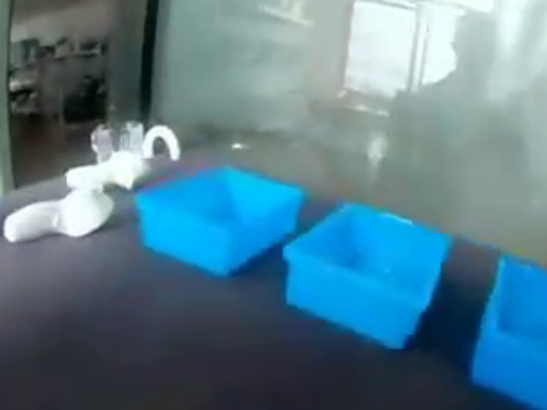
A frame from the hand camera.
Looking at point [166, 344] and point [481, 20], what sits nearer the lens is point [166, 344].
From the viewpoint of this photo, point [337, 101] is 61.3 centimeters away.
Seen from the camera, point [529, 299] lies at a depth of 32.1 centimeters.
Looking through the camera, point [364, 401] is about 21.9 centimeters away.
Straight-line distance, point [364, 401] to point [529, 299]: 23.3 centimeters.
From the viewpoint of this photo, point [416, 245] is 38.2 centimeters away.
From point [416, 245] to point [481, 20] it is 36.7 centimeters.
